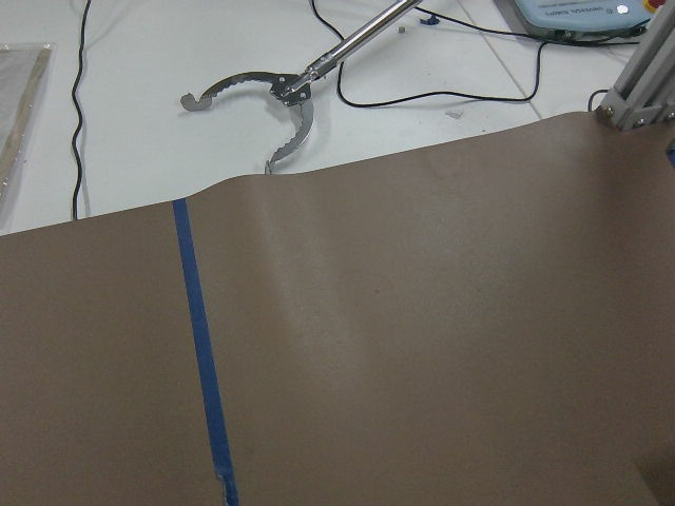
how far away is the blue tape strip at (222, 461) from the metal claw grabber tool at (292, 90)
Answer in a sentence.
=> Taking depth into account, the metal claw grabber tool at (292, 90) and the blue tape strip at (222, 461) are 412 mm apart.
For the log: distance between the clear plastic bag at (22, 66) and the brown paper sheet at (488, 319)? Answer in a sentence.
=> A straight line from the clear plastic bag at (22, 66) to the brown paper sheet at (488, 319) would be 617 mm long.
